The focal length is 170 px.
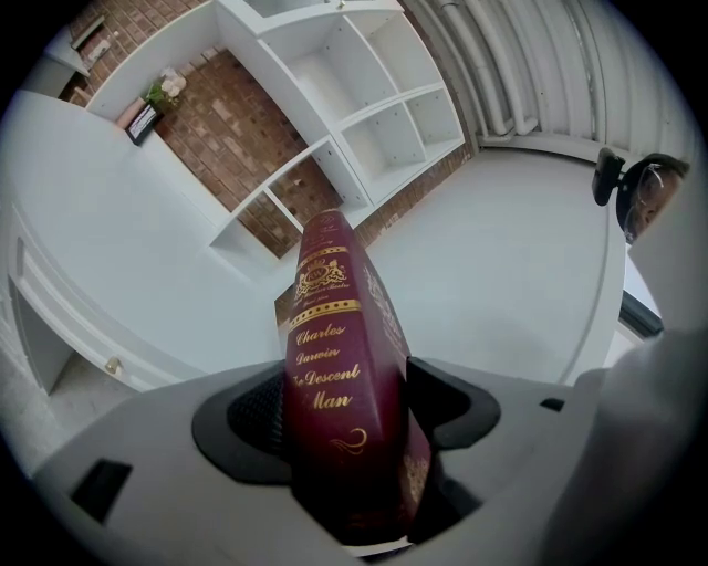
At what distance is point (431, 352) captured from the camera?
0.50 m

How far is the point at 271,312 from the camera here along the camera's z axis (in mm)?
499

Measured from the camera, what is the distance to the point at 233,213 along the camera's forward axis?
0.39m

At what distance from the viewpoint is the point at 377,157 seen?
2.351 ft

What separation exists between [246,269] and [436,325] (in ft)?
2.30

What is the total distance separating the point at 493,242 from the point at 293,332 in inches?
32.68

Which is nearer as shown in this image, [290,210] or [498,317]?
[498,317]

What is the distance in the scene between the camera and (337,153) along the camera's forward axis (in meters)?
0.43

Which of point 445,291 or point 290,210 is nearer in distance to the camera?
point 445,291

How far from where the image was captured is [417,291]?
66.9 cm

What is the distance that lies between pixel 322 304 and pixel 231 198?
2.619ft

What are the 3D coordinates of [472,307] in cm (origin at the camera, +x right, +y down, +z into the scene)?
(41.2, 10.1, 50.5)

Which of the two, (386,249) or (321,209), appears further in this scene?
(386,249)

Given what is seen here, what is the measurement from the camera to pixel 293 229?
0.77 m

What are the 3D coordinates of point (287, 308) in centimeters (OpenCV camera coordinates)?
(-40.6, 18.2, 95.8)

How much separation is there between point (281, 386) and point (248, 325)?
0.37m

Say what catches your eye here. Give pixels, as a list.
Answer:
- white cube shelf [365,101]

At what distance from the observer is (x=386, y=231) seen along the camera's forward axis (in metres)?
1.03
